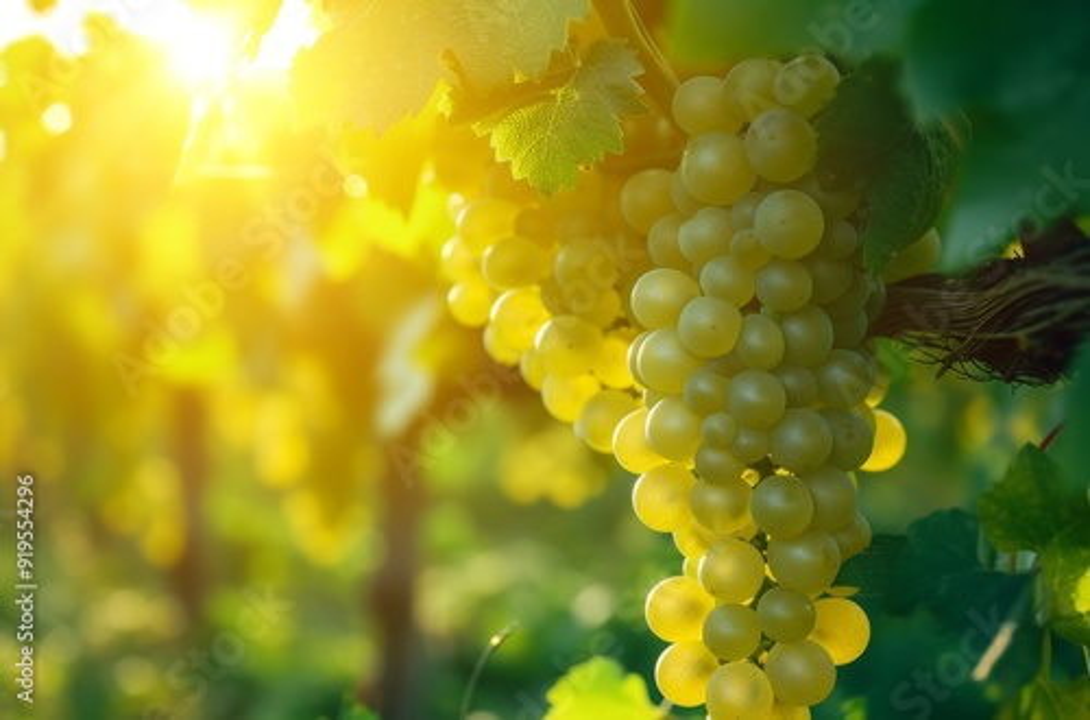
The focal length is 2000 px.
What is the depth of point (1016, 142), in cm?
33.9
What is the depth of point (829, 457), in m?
0.439
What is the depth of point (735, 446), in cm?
43.3
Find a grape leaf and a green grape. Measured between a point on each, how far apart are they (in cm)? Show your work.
Grape leaf: at (567, 118), depth ≈ 45.3 cm
Green grape: at (716, 169), depth ≈ 43.5 cm
Difference in the image plane ≈ 3.5 cm
Depth difference = 45.3 − 43.5 = 1.8 cm
Total distance = √(difference in the image plane² + depth difference²) = √(3.5² + 1.8²) = 3.9 cm
